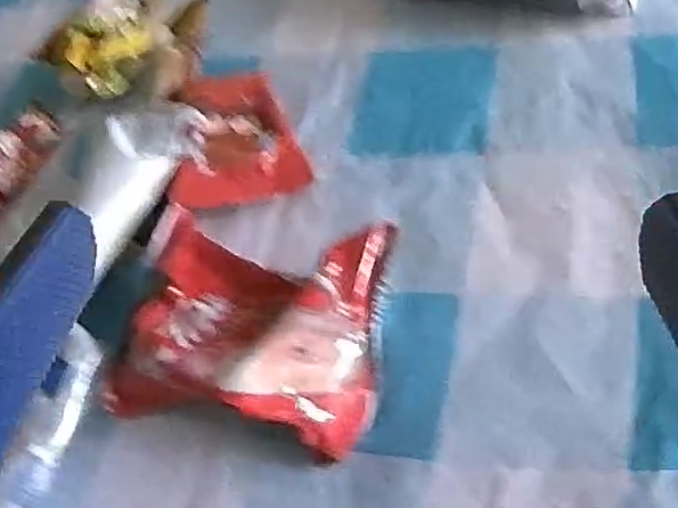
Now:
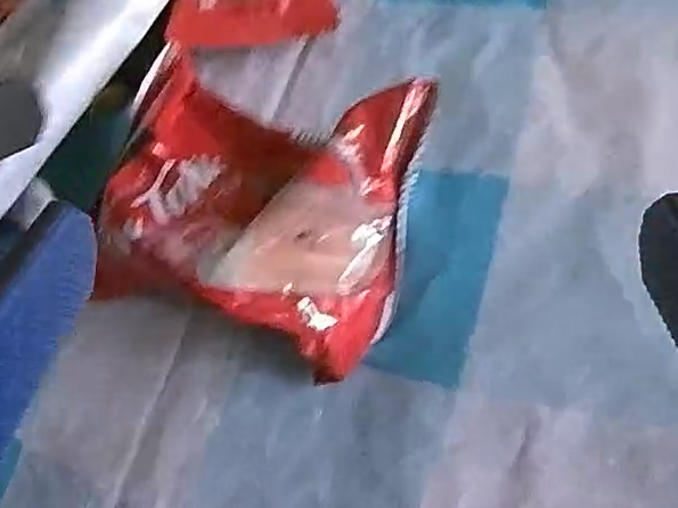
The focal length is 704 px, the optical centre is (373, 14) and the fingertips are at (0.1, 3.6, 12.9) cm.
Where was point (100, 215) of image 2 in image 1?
[130, 347]
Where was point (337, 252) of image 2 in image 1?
[326, 360]
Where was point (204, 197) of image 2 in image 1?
[215, 327]
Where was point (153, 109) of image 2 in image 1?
[167, 260]
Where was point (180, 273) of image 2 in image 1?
[200, 384]
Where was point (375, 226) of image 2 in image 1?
[355, 339]
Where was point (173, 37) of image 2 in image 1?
[177, 200]
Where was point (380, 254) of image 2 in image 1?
[361, 362]
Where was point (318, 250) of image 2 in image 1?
[310, 360]
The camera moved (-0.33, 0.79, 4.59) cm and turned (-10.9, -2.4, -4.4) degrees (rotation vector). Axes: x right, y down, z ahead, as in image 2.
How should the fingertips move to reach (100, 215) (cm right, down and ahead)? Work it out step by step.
Match in image 1: (130, 347)
Lens distortion: too large to triangulate
Depth ≈ 16.1 cm
Right of the camera ≈ -6.8 cm
Down from the camera ≈ 5.0 cm
Offset = (right, down, depth) - fingertips = (-6.8, 5.0, 16.1) - (0.1, 3.6, 12.9) = (-6.9, 1.4, 3.2) cm
If I closed now, would that point be between the fingertips? no
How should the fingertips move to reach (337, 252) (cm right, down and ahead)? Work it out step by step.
Match in image 1: (326, 360)
Lens distortion: too large to triangulate
Depth ≈ 14.5 cm
Right of the camera ≈ -0.8 cm
Down from the camera ≈ 5.1 cm
Offset = (right, down, depth) - fingertips = (-0.8, 5.1, 14.5) - (0.1, 3.6, 12.9) = (-0.9, 1.5, 1.6) cm
If I closed now, would that point be between the fingertips? no
